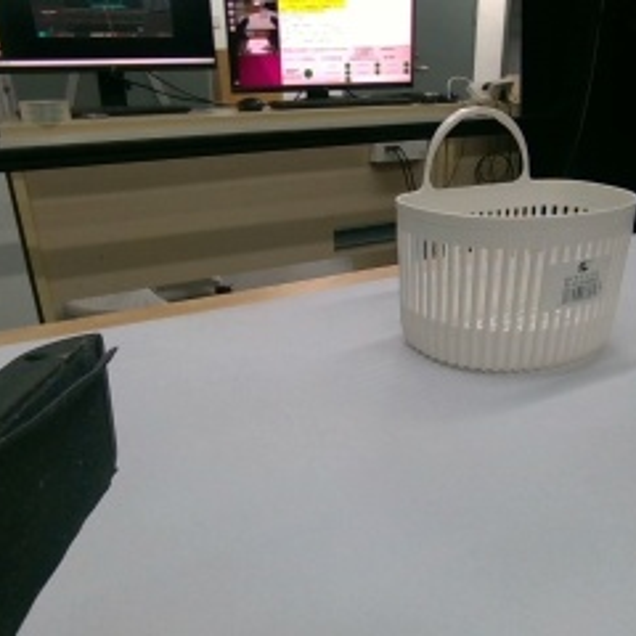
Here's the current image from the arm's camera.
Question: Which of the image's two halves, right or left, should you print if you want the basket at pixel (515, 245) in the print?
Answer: right

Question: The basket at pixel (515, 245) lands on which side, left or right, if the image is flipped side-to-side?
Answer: left

